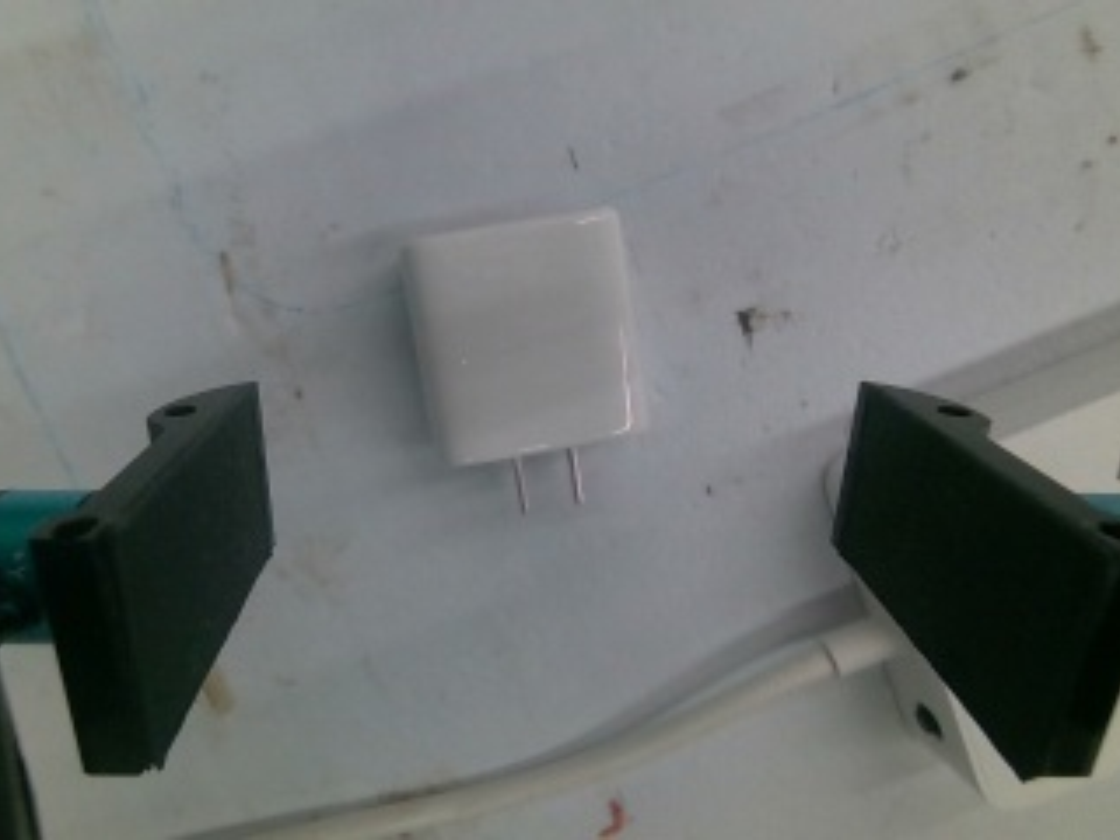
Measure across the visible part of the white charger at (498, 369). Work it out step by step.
Actual size ≈ 4.5 cm
Edge pixels: (424, 381), (631, 348)
Size in the image = sqrt((631 - 424)^2 + (381 - 348)^2) = 210 px
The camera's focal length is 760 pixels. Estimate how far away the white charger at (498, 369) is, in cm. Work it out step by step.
Distance = focal length * actual size / size in the image = 760 * 4.5 / 210 = 16.3 cm
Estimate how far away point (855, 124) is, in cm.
18.0
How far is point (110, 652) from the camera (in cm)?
7.1
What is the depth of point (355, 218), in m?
0.178
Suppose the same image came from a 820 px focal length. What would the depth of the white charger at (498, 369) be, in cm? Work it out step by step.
Distance = focal length * actual size / size in the image = 820 * 4.5 / 210 = 17.6 cm
